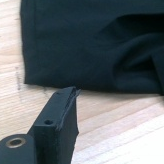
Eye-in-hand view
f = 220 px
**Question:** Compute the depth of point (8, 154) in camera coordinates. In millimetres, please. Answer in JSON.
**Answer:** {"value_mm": 63}

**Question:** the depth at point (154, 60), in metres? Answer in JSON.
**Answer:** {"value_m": 0.199}

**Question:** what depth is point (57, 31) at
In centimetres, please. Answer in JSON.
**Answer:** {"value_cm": 24.3}

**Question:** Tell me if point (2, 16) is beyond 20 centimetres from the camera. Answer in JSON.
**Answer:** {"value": true}

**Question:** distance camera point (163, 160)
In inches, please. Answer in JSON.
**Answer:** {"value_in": 5.8}

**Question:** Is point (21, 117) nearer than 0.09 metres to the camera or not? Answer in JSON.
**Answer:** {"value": false}

